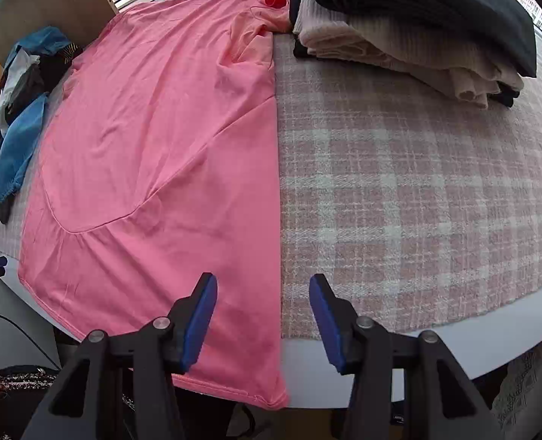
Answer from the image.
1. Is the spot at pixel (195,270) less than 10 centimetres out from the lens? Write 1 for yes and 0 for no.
0
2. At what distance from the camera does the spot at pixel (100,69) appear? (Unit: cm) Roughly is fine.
28 centimetres.
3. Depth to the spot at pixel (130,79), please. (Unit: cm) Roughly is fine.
24 centimetres.
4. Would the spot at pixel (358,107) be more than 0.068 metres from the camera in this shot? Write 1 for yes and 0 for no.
1
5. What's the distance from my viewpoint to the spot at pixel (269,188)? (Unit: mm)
171 millimetres.
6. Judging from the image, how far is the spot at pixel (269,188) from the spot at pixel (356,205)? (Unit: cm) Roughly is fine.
6 centimetres.
